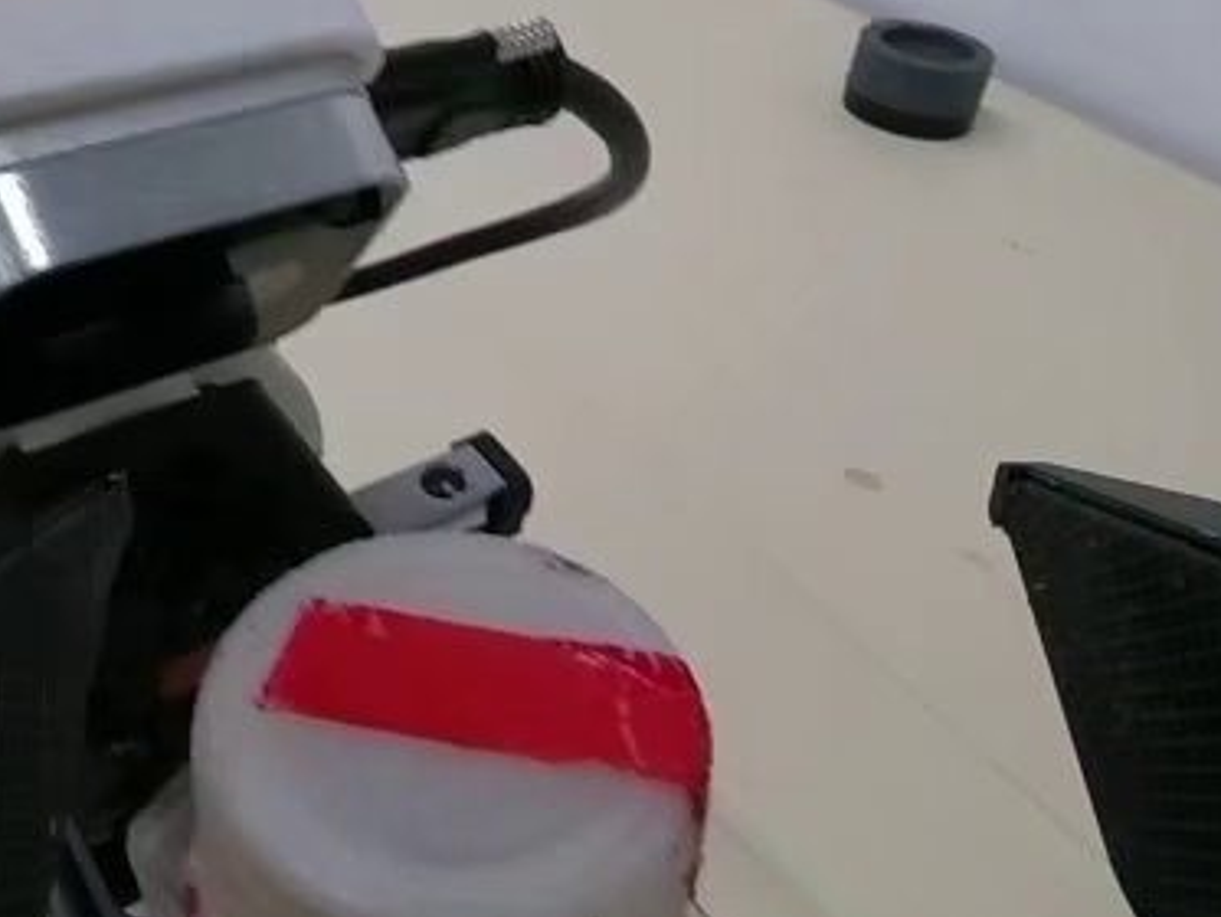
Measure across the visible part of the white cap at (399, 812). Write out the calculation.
Physical span ≈ 3.7 cm
Endpoints: (194, 801), (697, 829)
Span in the image = √((697 - 194)² + (829 - 801)²) = 504 px
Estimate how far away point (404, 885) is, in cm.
8.7
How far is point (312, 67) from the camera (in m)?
0.112
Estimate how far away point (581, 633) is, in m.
0.099
